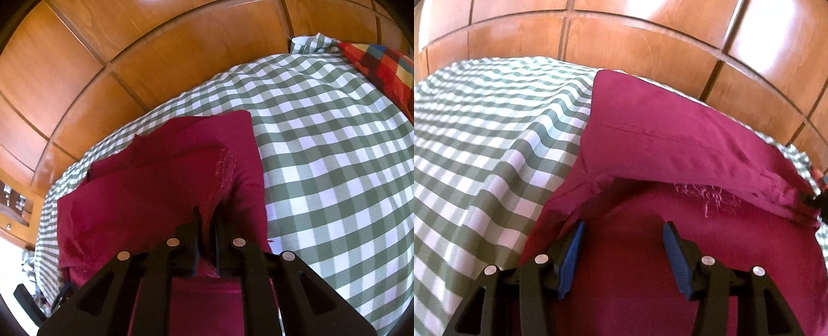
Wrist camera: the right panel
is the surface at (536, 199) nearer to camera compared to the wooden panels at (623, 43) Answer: yes
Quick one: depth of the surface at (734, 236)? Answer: around 11.7 cm
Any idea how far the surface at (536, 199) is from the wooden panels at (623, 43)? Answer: around 41.1 cm
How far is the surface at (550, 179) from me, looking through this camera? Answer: around 13.2 cm
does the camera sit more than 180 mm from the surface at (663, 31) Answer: yes
